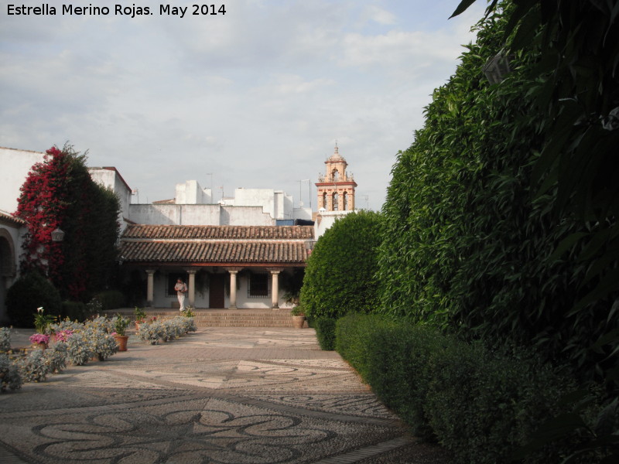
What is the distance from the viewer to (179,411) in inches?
256

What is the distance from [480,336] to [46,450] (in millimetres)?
3870

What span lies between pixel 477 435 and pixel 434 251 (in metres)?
2.98

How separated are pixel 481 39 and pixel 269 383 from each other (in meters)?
5.69

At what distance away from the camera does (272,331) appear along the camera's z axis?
69.9 ft

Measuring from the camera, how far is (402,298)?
26.9 feet

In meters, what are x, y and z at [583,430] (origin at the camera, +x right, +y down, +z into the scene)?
(0.56, 0.40, 1.16)

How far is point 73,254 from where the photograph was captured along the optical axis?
22594 millimetres

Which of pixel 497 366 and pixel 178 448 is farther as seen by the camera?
pixel 178 448

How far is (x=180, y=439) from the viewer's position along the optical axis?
5230 millimetres

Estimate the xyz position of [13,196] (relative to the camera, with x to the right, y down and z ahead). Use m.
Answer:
(-11.51, -1.37, 22.36)

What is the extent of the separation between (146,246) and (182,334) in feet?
39.9

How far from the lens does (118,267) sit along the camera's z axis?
2819 cm

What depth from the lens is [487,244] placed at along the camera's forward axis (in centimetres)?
475

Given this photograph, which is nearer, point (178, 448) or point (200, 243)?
point (178, 448)

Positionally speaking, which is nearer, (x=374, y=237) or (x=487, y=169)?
(x=487, y=169)

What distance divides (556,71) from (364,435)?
4.80m

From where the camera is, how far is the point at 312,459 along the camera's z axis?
15.3 feet

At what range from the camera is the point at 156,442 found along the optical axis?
5.11 m

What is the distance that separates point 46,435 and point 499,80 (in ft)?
16.9

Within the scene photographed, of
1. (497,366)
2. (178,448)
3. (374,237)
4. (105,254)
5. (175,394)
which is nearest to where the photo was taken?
(497,366)

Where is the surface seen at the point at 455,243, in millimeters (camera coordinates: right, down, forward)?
(1437, 111, 5664)

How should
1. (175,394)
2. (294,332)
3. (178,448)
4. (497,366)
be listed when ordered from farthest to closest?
(294,332), (175,394), (178,448), (497,366)
